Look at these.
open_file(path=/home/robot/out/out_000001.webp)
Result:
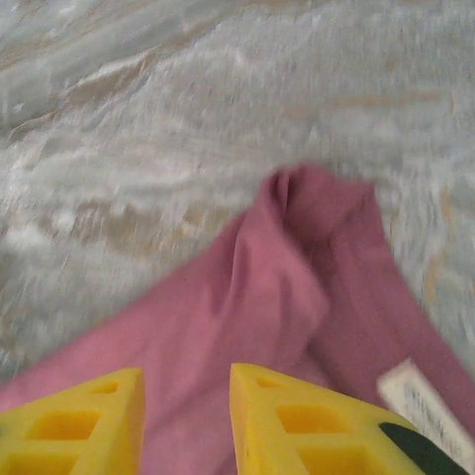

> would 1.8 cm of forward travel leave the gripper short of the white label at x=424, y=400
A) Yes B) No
A
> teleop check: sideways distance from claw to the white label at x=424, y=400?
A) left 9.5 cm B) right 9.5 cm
B
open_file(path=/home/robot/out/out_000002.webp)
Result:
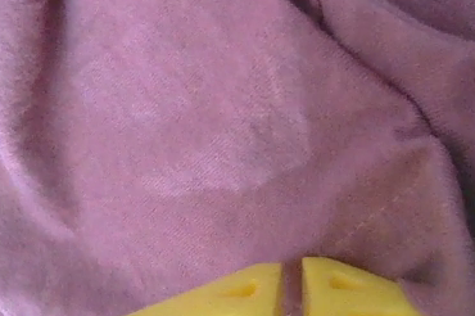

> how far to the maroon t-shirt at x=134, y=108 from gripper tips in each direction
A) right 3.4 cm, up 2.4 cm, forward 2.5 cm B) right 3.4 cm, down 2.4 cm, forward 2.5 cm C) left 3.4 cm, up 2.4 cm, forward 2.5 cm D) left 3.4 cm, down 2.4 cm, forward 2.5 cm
C
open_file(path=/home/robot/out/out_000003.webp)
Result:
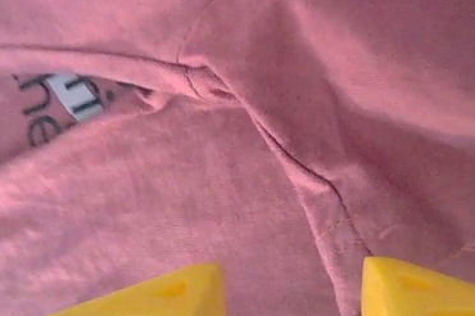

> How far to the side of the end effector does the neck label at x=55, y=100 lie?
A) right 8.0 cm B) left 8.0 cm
B
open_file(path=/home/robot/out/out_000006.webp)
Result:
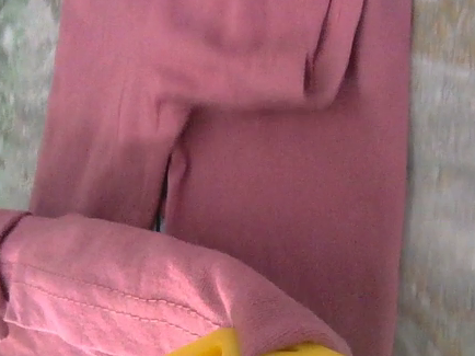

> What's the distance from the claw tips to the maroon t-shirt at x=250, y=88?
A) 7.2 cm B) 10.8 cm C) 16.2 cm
B
